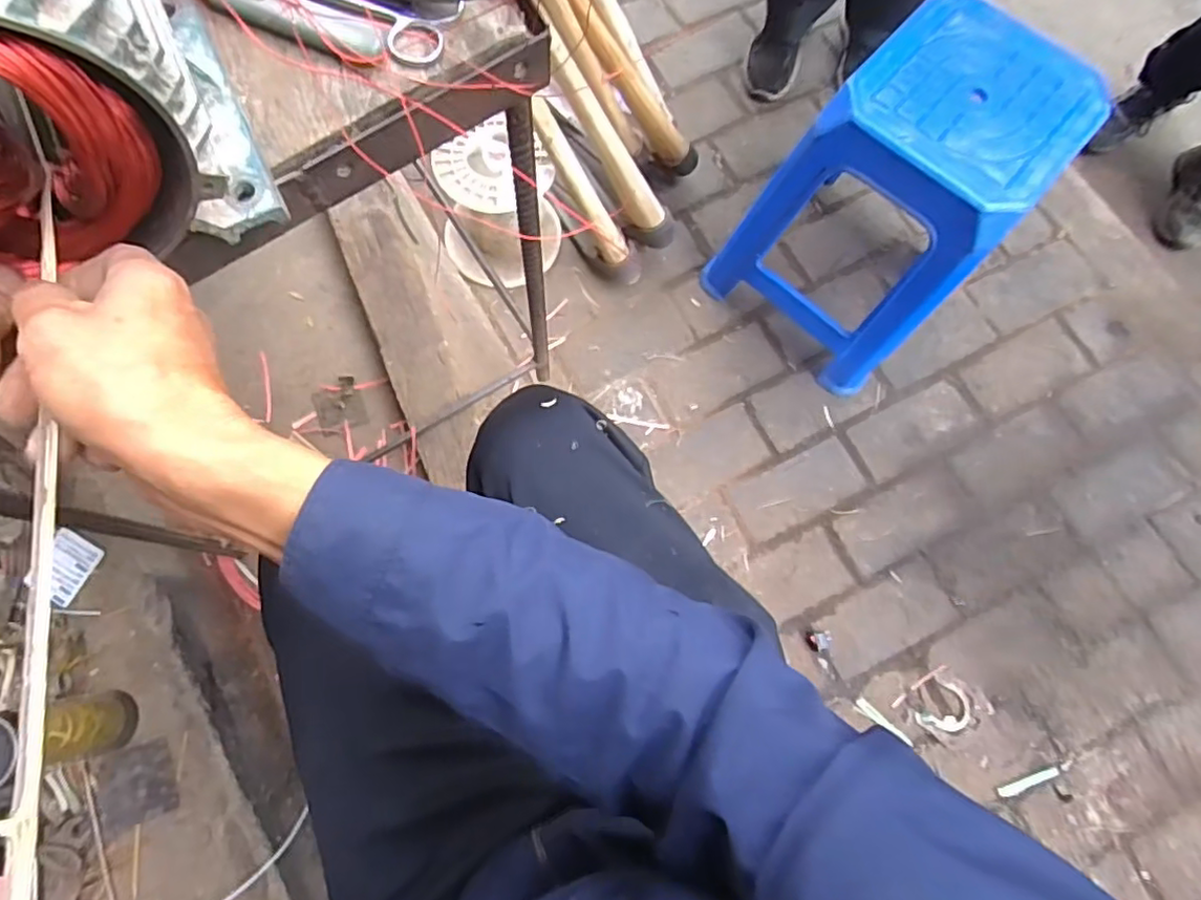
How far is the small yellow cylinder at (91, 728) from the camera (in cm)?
68.3
